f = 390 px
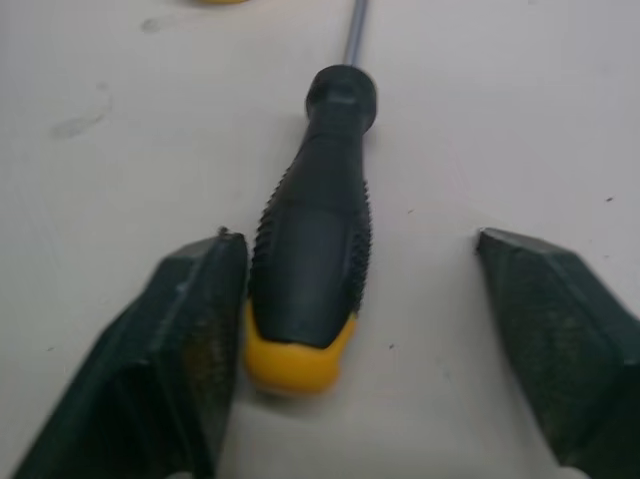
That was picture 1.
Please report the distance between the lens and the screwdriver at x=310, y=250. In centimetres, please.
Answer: Around 8.2 cm.
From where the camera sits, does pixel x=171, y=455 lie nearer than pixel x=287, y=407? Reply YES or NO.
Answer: YES
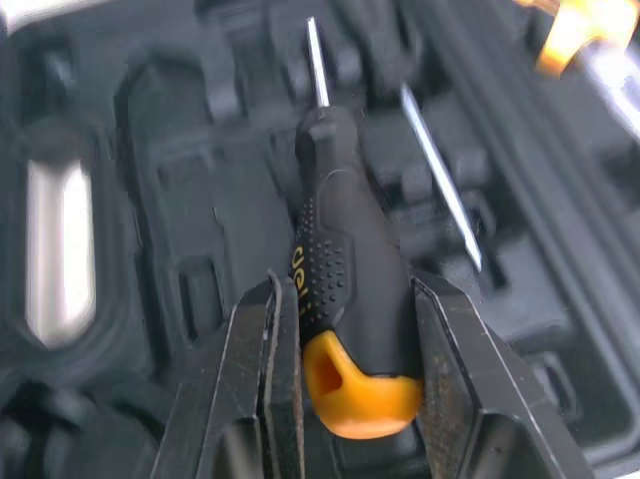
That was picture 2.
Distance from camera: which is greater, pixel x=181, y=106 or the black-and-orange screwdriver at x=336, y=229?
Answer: Pixel x=181, y=106.
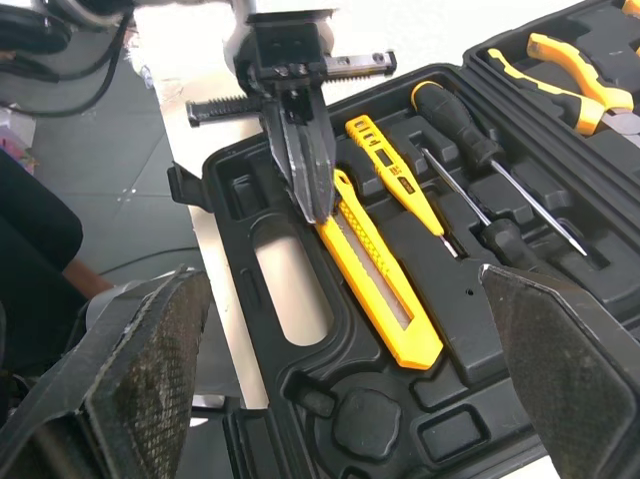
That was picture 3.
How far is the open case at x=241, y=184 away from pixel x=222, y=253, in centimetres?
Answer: Roughly 5.3 cm.
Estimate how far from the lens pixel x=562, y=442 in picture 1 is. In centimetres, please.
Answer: 6.5 cm from the camera.
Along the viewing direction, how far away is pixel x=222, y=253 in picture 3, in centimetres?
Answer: Roughly 24.6 cm from the viewpoint.
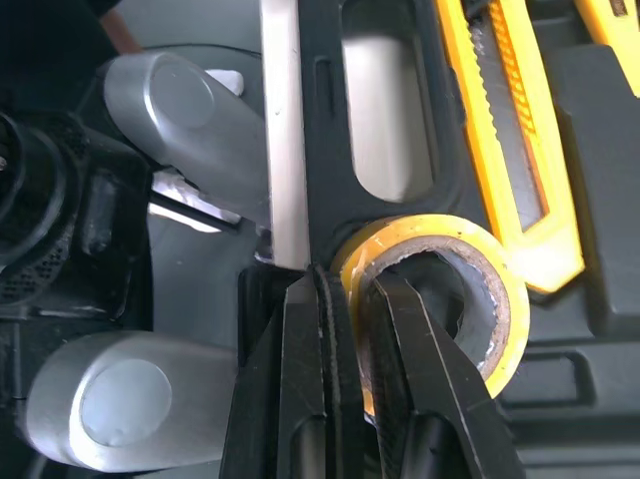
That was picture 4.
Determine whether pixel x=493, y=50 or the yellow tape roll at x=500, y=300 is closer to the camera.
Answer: The yellow tape roll at x=500, y=300 is in front.
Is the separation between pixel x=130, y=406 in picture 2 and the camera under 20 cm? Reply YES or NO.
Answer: YES
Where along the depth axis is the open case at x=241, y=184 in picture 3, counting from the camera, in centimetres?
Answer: Depth: 27.0 cm.
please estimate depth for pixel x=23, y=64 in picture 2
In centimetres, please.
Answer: Roughly 17.6 cm.
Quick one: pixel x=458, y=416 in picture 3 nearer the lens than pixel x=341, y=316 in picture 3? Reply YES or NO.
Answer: YES
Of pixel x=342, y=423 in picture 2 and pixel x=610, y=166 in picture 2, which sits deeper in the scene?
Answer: I'd go with pixel x=610, y=166 in picture 2.
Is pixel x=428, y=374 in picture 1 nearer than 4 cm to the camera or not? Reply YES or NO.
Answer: NO
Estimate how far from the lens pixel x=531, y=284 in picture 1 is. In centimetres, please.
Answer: About 7.3 cm from the camera.
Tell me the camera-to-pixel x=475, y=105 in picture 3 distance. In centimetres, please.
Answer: It's roughly 25.4 cm from the lens.
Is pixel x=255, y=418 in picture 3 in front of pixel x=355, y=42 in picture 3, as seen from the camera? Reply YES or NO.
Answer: YES
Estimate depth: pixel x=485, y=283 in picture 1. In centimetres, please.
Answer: It's about 9.9 cm away.
